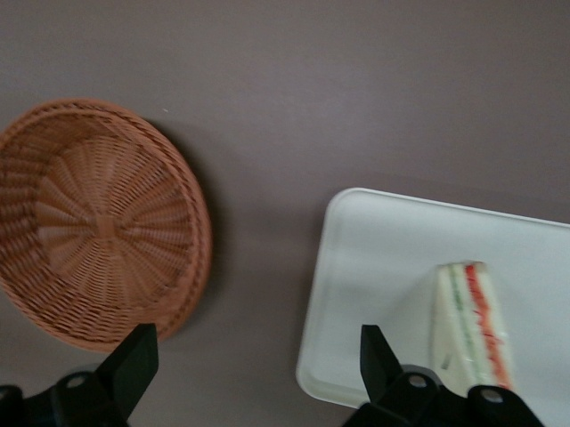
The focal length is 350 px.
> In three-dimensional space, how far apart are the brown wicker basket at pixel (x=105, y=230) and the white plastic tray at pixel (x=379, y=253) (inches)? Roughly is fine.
13
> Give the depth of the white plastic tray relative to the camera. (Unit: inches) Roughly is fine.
16
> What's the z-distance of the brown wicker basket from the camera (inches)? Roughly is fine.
17
